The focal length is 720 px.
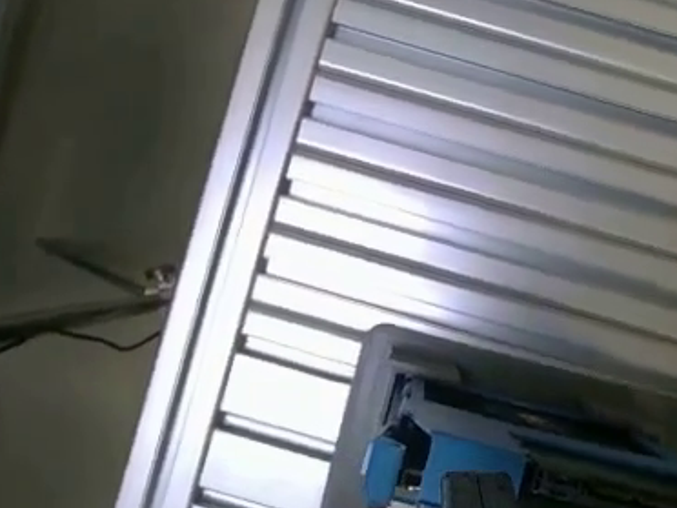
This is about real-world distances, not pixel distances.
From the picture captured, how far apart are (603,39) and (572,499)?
9.41 inches

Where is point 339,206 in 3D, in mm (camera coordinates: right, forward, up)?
(1, 358, 23)

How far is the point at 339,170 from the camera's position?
1.172ft

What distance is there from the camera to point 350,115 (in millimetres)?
360

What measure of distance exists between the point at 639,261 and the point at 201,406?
0.747ft

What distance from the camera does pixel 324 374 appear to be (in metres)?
0.356

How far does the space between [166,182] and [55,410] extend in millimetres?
425

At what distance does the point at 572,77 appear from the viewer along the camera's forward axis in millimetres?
342

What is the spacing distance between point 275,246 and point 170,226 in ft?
2.939

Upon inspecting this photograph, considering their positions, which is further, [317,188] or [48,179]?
[48,179]

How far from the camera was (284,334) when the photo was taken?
14.13 inches

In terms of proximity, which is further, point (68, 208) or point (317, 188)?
point (68, 208)

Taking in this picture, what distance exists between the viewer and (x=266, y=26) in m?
0.361

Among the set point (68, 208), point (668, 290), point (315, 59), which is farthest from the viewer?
point (68, 208)

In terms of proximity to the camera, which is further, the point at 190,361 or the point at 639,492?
the point at 190,361

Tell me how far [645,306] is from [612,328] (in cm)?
1.9

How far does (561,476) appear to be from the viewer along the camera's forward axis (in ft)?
0.628

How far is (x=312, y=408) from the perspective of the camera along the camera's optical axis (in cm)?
35.6

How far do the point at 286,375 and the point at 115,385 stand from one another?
0.954m

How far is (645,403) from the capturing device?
0.334 metres

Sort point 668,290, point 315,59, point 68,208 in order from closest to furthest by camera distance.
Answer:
point 668,290 < point 315,59 < point 68,208

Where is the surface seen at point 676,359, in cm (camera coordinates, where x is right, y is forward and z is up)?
(16.5, 33.3, -5.2)

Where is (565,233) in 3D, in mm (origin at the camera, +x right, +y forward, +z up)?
(111, 341, 10)
